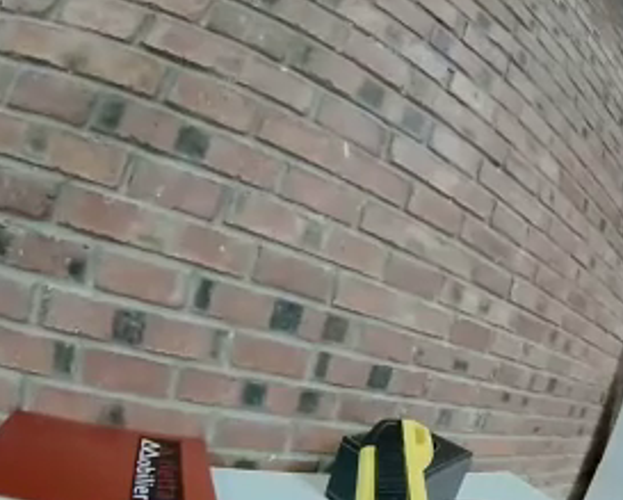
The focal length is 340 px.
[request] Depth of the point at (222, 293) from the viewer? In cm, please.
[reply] 43.4 centimetres
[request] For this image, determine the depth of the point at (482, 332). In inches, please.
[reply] 22.9 inches
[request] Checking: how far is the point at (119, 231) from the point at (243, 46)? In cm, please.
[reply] 27.4 centimetres
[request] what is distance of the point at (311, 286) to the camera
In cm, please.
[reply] 47.3 centimetres
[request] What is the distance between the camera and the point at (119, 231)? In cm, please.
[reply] 39.7 centimetres
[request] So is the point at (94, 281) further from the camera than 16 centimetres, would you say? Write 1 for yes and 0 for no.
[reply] 1
